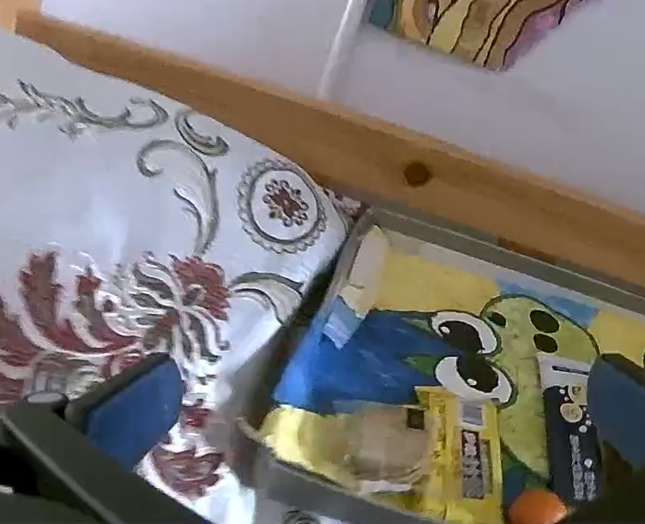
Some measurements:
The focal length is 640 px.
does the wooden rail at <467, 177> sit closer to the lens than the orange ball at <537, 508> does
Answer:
No
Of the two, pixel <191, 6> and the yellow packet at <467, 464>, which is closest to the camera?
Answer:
The yellow packet at <467, 464>
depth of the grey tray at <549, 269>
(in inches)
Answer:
~19.1 in
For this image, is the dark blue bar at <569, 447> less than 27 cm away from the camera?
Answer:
No
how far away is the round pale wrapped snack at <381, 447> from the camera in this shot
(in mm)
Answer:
~322 mm
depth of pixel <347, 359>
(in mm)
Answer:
~396 mm
